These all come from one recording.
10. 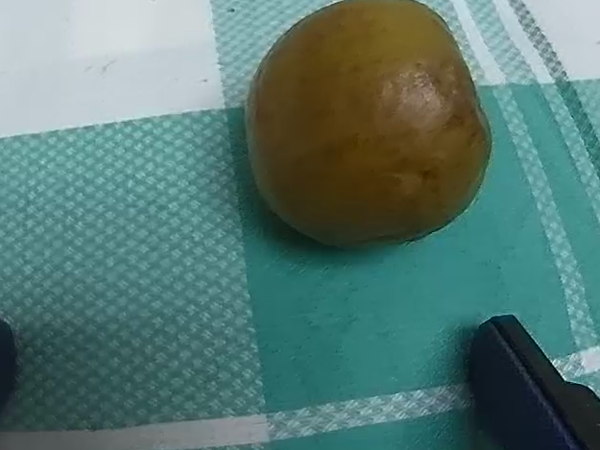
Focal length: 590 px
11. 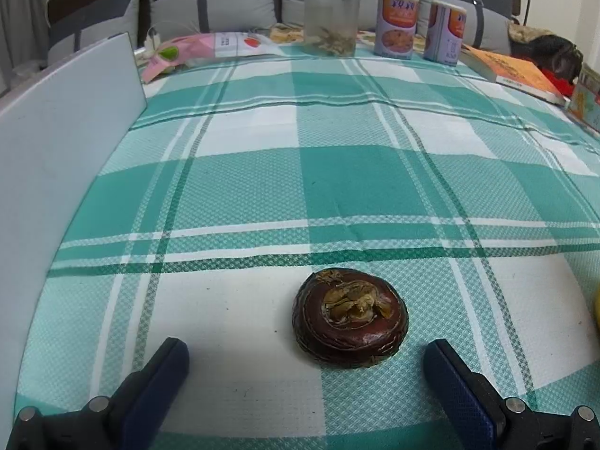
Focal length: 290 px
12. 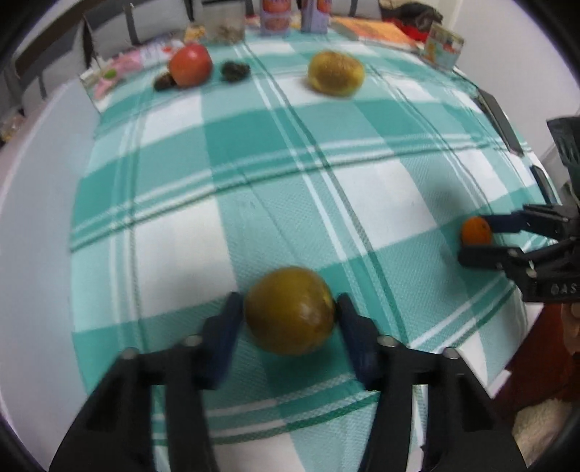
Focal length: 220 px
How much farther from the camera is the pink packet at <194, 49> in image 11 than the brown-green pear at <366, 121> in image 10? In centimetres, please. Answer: 23.0 centimetres
